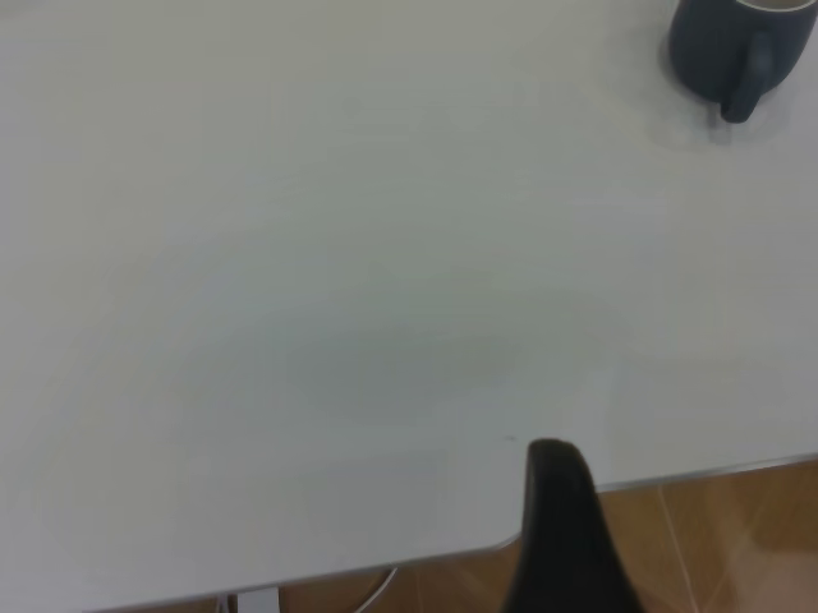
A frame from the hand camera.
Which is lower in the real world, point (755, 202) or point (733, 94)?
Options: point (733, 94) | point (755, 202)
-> point (755, 202)
